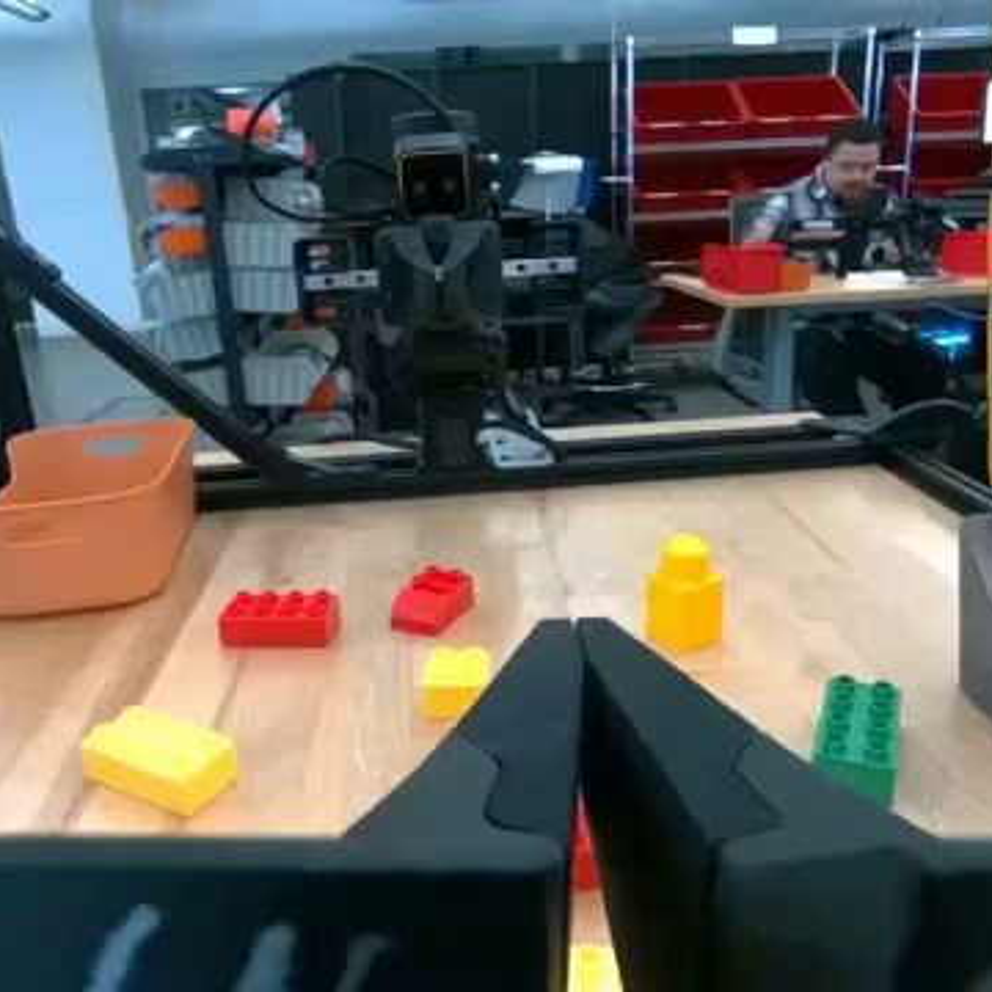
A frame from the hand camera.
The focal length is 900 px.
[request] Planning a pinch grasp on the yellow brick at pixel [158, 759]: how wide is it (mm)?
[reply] roughly 35 millimeters
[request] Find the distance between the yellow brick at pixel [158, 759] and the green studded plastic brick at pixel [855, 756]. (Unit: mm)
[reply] roughly 289 millimeters
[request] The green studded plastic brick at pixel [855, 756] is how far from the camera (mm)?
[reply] roughly 358 millimeters
